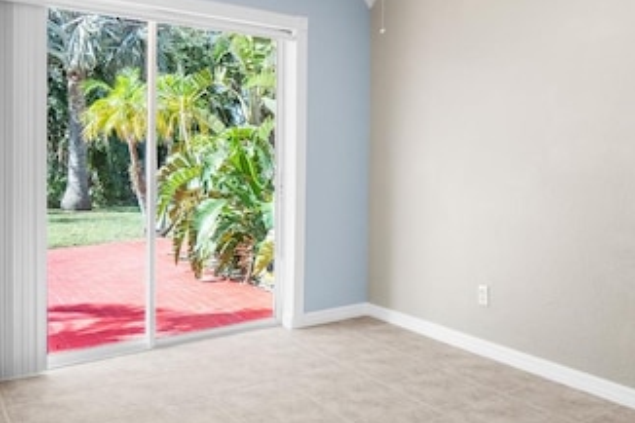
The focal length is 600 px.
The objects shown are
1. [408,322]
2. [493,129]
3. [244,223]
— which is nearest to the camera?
[493,129]

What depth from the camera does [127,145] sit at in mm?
3943

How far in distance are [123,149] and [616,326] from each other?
3093 mm

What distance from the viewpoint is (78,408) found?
306 centimetres

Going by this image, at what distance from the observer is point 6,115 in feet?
10.9

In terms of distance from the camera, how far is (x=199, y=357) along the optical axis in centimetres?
378

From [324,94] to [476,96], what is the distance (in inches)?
45.2

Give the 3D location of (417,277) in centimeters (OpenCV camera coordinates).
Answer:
(72, 46, 430)

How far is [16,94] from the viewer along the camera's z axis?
131 inches

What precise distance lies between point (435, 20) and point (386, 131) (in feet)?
2.98

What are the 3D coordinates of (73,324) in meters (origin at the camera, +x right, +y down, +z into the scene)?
(-1.69, 0.77, 4.29)

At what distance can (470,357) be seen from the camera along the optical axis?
12.4 feet

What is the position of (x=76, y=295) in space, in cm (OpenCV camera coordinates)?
(-186, 64, 480)

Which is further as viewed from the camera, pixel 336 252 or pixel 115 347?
pixel 336 252

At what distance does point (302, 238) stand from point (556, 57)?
2104 millimetres

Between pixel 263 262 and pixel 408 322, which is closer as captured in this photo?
pixel 408 322

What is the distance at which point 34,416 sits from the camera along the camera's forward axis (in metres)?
2.97

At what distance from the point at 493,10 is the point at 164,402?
115 inches

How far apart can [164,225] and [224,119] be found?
1038 millimetres

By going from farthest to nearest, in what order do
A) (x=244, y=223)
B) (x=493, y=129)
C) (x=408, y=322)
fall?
1. (x=244, y=223)
2. (x=408, y=322)
3. (x=493, y=129)

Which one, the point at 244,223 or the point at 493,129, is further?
the point at 244,223

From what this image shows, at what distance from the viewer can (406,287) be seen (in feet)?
14.5

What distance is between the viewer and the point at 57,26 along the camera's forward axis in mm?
3537
